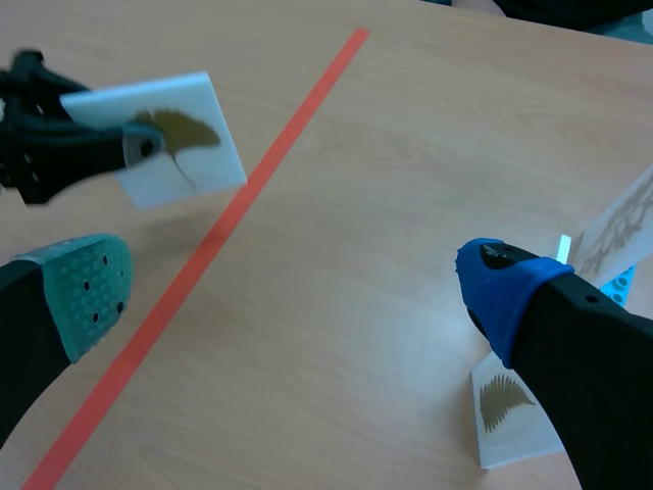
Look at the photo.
The Euclidean distance from the small leaf card located at 509,403 to the spot at pixel 145,311 measures 28.3 cm.
From where the picture was taken, the small leaf card located at 509,403 is about 22.5 cm away.
Relative to the camera, the spot at pixel 336,426 sits at a depth of 28.6 cm.
The picture puts the spot at pixel 13,234 at a depth of 38.0 cm.
The spot at pixel 145,311 appears at a camera distance of 33.4 cm.
